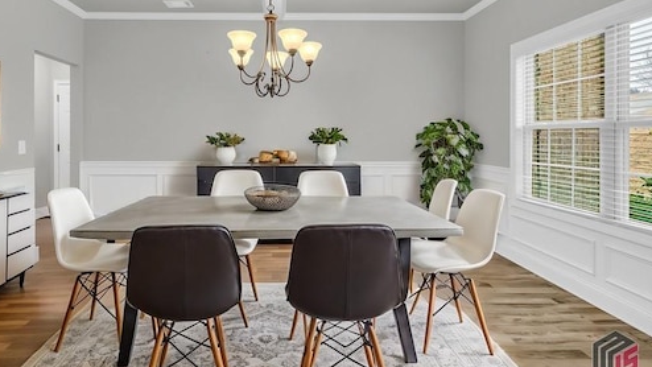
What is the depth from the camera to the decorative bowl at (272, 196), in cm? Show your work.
Edge pixels: (243, 196), (301, 196)
Actual size across the line of sight: about 33.1 cm
Size in pixels = 301 - 243 = 58 px
Focal length: about 420 px
Depth = focal length * actual size / size in pixels = 420 * 33.1 / 58 = 239.7 cm
